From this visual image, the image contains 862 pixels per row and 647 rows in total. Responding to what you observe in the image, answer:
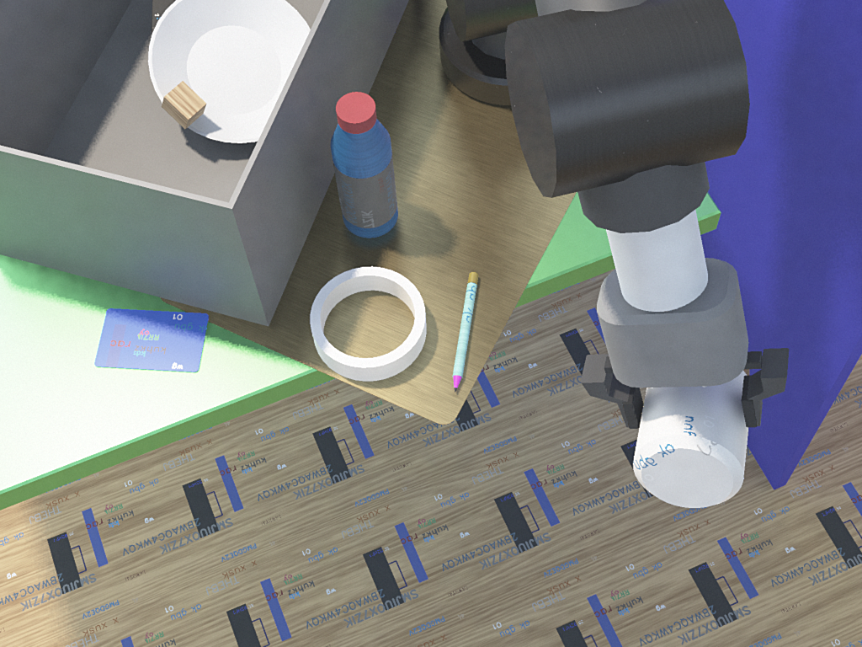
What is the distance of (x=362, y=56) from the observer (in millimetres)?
1078

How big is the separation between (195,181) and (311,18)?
207 millimetres

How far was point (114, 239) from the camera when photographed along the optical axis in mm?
963

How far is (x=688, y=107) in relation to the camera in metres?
0.634

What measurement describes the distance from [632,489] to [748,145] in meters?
0.591

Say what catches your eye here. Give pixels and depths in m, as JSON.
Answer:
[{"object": "pen", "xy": [465, 328], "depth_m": 0.996}]

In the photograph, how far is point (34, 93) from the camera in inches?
41.80

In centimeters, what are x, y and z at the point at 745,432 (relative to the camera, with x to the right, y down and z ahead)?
(20.6, 7.1, 80.9)

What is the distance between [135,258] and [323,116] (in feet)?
0.626

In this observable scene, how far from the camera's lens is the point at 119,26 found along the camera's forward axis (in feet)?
3.847

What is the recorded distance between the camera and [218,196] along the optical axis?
1.073m

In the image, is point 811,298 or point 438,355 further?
point 811,298

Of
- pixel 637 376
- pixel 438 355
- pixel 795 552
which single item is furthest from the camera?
pixel 795 552

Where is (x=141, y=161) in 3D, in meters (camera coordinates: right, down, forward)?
(-0.256, -0.143, 1.095)

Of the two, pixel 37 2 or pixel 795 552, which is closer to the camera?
pixel 37 2

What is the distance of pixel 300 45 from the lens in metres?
1.111

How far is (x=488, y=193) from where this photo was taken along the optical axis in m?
1.069

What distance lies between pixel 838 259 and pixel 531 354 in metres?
0.657
